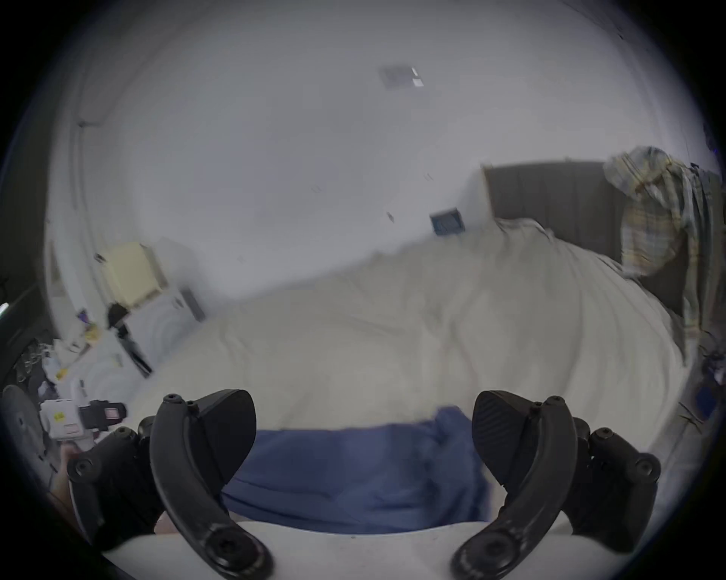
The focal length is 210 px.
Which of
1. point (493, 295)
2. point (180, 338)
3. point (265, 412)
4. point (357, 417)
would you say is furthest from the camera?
point (180, 338)

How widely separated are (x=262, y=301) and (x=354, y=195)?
0.78m

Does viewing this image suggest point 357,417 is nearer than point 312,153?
Yes

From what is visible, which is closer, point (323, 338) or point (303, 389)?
point (303, 389)

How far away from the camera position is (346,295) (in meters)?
0.82

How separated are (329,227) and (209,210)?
2.771 ft

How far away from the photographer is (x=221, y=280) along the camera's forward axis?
133.5cm

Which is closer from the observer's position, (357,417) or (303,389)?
(357,417)

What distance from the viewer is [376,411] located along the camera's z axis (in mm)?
345

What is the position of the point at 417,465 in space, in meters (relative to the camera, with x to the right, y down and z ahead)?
(0.073, 0.237, 0.220)

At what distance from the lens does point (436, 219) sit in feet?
3.77

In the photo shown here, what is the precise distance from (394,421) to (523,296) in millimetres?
416

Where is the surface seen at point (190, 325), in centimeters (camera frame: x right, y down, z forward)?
(-127.8, 26.0, 124.5)

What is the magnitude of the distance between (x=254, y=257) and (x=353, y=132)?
0.96 m

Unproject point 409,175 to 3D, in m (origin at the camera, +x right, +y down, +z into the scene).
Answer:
(0.255, -0.629, 1.052)

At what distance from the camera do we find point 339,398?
15.56 inches

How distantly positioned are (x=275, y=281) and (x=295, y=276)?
151 millimetres

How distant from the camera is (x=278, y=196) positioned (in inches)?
43.57

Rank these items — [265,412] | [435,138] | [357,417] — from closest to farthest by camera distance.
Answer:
[357,417] → [265,412] → [435,138]

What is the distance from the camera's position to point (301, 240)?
1.22 metres

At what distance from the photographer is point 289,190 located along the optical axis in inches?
43.03

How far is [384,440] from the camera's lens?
0.900ft

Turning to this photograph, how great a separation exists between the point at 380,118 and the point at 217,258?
1362mm
